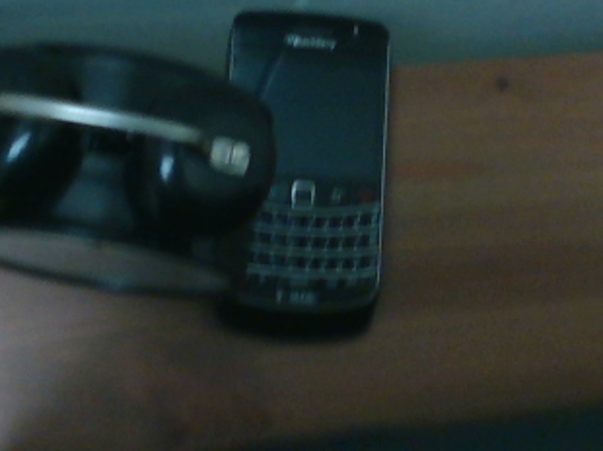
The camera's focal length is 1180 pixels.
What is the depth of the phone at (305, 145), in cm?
42.2
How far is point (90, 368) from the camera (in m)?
0.414
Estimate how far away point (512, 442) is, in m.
0.401
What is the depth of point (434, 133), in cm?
43.8
